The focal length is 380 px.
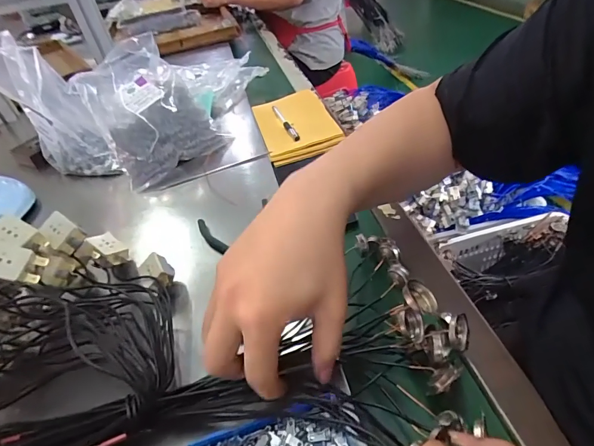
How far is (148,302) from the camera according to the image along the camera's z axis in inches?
14.70

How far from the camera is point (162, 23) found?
1.46 metres

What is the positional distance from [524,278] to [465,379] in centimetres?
62.0

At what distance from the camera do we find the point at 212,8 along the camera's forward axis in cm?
143.6

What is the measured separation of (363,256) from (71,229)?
283 mm

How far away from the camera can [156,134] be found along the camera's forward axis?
602 mm

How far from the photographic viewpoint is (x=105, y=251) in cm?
40.8

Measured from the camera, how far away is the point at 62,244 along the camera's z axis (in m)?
0.36

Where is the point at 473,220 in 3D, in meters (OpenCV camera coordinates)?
(0.508, -0.006, 1.072)

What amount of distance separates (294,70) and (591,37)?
739 millimetres

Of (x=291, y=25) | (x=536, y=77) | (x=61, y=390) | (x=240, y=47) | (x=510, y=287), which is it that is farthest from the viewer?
(x=291, y=25)

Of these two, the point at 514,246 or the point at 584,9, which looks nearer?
the point at 584,9

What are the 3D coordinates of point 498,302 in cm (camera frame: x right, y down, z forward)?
(46.4, 18.3, 85.5)

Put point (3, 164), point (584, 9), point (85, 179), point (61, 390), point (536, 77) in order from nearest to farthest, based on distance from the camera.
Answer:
1. point (584, 9)
2. point (536, 77)
3. point (61, 390)
4. point (85, 179)
5. point (3, 164)

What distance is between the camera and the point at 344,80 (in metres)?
1.68

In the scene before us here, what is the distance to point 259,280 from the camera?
0.24 metres

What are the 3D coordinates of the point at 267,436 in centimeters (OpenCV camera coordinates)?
(-2.1, 15.4, 27.7)

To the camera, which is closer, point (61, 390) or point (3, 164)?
point (61, 390)

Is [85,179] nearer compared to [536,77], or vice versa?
[536,77]

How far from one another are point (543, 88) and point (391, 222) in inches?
8.78

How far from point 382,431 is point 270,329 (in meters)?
0.12

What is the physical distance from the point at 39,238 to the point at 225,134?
1.180 ft

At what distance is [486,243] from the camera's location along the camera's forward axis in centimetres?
109.1
